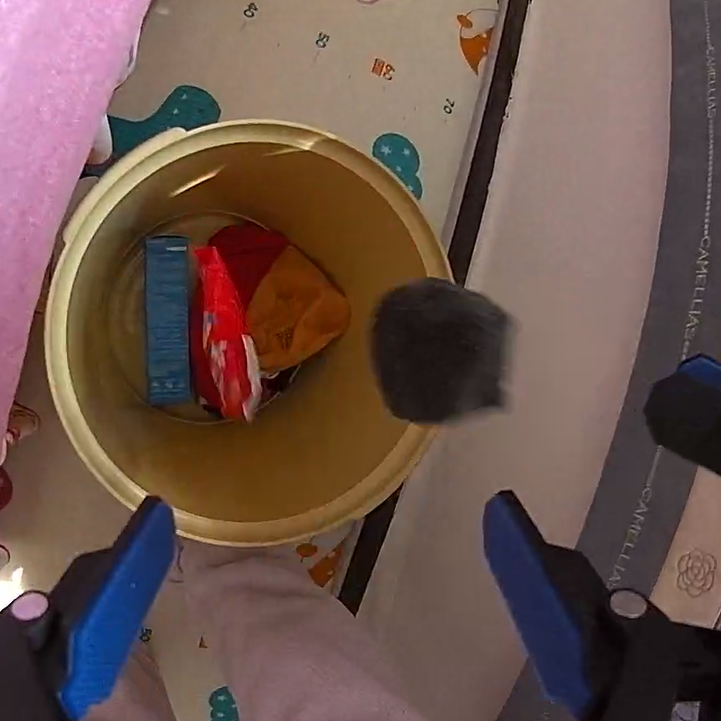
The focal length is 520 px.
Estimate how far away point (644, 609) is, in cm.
6.7
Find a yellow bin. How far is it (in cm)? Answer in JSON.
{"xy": [329, 487], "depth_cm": 38.9}
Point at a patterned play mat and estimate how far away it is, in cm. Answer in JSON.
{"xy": [329, 19], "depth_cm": 55.7}
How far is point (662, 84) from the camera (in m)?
0.381
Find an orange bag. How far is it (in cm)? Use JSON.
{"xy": [299, 311], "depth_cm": 50.4}
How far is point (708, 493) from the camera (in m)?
0.264
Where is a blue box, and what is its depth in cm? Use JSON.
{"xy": [166, 319], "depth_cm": 50.1}
